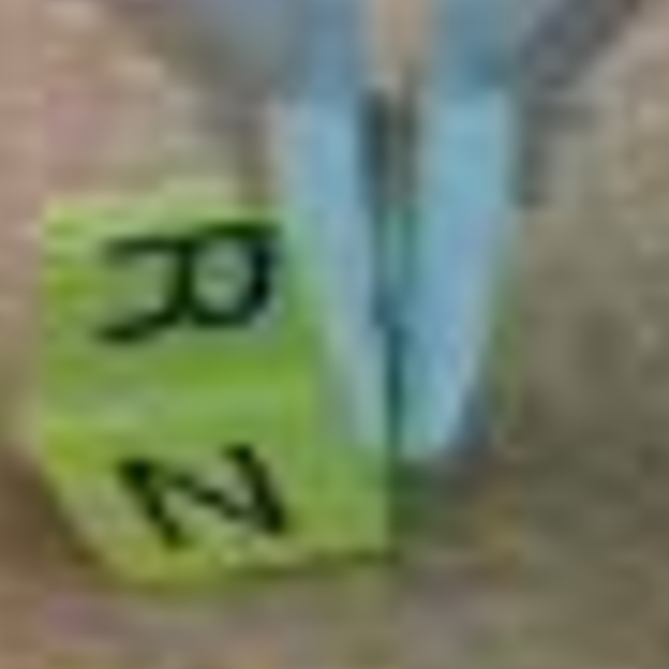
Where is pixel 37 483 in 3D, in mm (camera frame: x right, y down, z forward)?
(-39, 20, 209)

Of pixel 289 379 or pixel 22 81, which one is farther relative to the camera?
pixel 22 81

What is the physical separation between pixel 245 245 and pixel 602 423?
0.189 feet

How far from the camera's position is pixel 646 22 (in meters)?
0.246

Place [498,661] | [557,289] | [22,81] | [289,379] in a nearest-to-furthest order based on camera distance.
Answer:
[289,379] → [498,661] → [557,289] → [22,81]

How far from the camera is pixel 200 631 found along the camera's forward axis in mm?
193

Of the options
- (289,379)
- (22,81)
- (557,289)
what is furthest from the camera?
(22,81)

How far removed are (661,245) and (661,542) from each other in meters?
0.048

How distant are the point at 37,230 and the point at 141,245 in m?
0.062

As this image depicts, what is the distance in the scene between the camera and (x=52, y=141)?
0.246 meters

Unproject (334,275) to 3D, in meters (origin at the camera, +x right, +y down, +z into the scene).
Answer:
(0.000, -0.006, 0.167)

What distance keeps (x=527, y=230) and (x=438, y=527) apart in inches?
1.97

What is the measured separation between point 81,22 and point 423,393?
112 mm

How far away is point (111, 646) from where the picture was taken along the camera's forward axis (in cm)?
19.3

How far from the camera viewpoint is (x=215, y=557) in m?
0.192

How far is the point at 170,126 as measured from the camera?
245 millimetres

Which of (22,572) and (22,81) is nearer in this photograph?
(22,572)

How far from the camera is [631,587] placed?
0.189 metres

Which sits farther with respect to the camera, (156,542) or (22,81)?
(22,81)

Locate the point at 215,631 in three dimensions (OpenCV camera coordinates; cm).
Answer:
(-1.4, 3.7, 19.3)

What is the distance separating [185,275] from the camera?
6.87 inches

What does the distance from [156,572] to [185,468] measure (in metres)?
0.025

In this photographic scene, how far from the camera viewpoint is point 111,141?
0.245 metres
